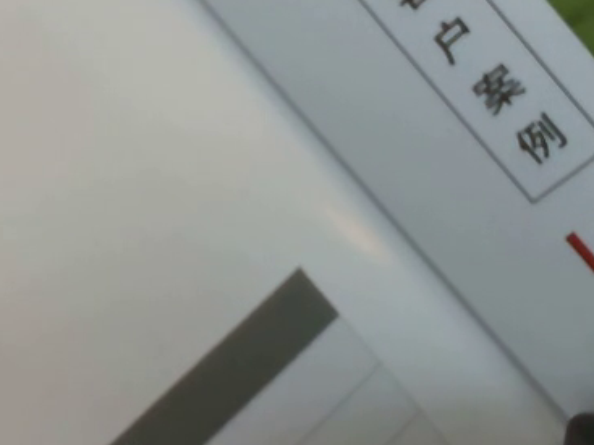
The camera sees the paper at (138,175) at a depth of 4.6 inches.
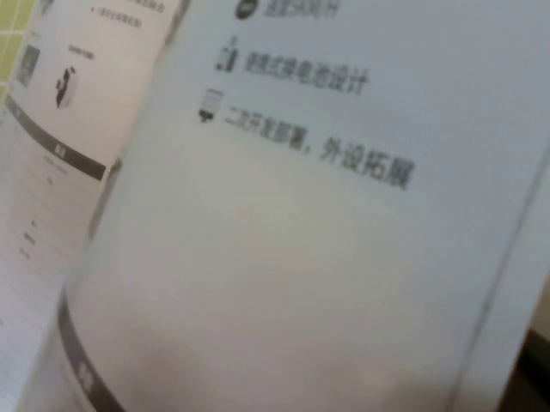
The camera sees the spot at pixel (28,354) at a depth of 9.9 inches.
